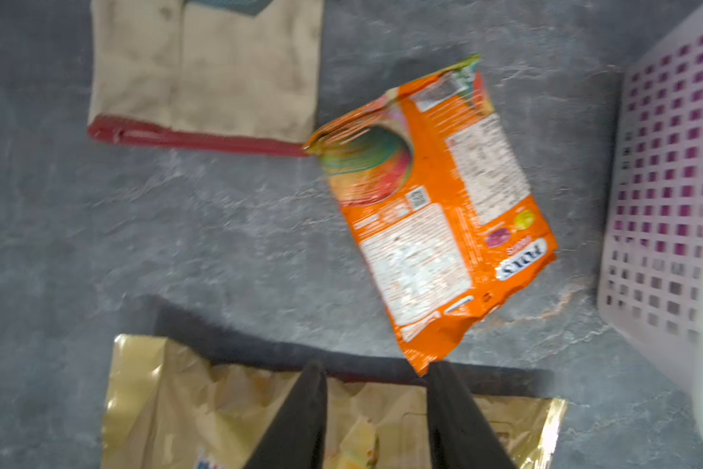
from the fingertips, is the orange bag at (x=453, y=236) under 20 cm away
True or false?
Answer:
True
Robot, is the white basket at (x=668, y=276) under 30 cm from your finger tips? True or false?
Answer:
True
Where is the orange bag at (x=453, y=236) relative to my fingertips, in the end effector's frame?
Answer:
Right: 5.3 cm, down: 3.2 cm, forward: 11.7 cm
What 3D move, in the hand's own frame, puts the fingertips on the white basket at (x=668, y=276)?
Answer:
Right: 17.2 cm, down: 3.6 cm, forward: 8.5 cm
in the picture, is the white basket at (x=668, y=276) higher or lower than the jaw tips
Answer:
Higher
